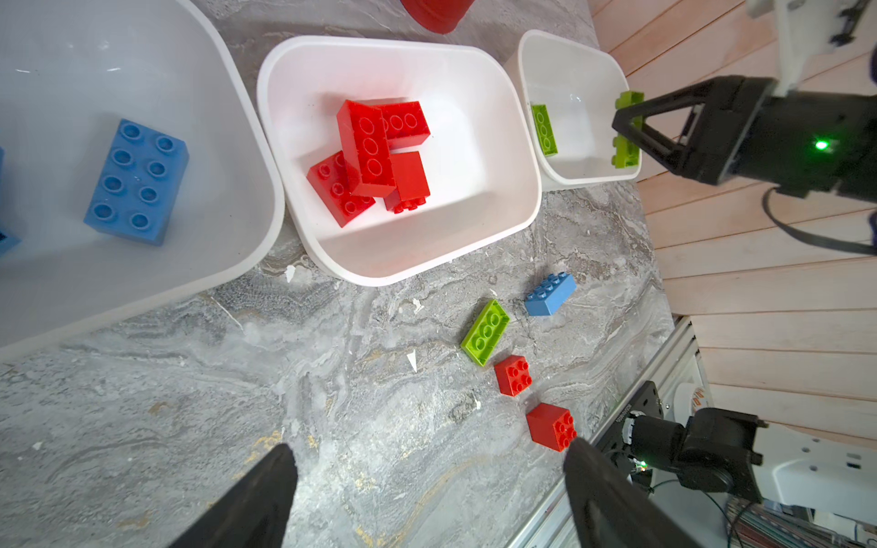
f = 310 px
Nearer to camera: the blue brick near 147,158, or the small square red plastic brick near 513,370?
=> the blue brick
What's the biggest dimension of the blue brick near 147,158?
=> approx. 6.4 centimetres
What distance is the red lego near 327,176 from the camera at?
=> approx. 23.9 centimetres
